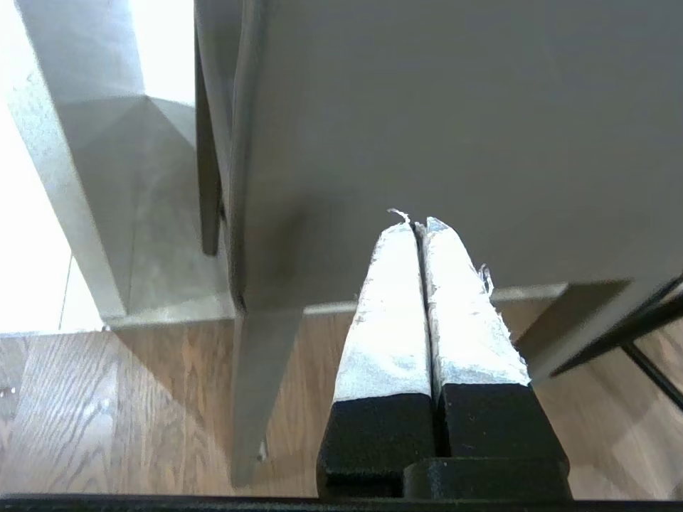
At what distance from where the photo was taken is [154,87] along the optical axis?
1176 mm

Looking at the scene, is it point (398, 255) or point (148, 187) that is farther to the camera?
point (148, 187)

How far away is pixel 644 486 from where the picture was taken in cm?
85.1

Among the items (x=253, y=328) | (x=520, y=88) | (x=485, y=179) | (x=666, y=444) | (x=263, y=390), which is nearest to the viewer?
(x=520, y=88)

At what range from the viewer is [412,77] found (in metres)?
0.182

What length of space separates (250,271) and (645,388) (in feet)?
3.492

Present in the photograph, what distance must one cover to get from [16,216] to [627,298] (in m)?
0.994

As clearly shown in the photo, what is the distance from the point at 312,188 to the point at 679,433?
1113 mm

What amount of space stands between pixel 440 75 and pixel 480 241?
0.133 metres

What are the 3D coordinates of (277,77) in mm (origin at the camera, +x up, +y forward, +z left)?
(65, 172, 23)

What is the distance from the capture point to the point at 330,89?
0.592 ft

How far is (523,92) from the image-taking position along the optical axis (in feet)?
0.648

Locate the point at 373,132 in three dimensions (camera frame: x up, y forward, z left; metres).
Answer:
(0.054, 0.201, -0.014)

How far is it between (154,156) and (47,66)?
2.033ft

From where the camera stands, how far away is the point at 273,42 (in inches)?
6.34

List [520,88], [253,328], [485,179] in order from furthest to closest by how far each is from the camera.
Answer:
[253,328] > [485,179] > [520,88]

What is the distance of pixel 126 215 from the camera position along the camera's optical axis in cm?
85.1

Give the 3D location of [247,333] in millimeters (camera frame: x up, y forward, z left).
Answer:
(-55, 333, 66)

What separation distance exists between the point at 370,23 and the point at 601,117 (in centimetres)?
13.1

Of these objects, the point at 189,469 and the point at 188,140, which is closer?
the point at 189,469

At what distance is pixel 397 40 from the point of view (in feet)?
0.550

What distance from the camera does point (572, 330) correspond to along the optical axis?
0.488m

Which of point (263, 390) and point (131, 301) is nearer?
point (263, 390)
